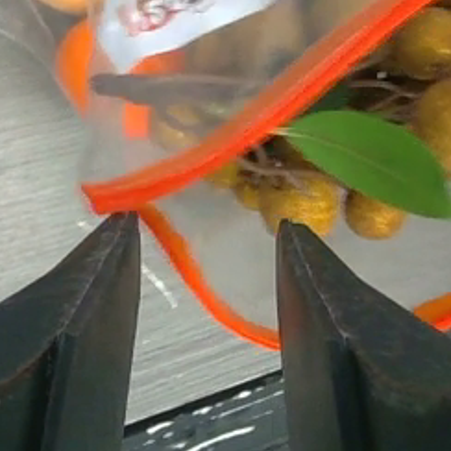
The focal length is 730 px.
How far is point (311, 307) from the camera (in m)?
0.100
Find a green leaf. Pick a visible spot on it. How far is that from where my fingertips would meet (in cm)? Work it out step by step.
Where the fingertips would meet: pixel (204, 230), depth: about 14.9 cm
Green leaf: pixel (372, 154), depth: about 18.7 cm
Ahead = object depth - fingertip depth = 18.7 - 14.9 = 3.8 cm
Right of the fingertips: about 4.3 cm
Down from the fingertips: about -1.5 cm
Straight-line distance = sqrt(ahead^2 + right^2 + down^2) = sqrt(3.8^2 + 4.3^2 + (-1.5)^2) = 5.9 cm
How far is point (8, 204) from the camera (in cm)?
36.3
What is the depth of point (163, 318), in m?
0.411
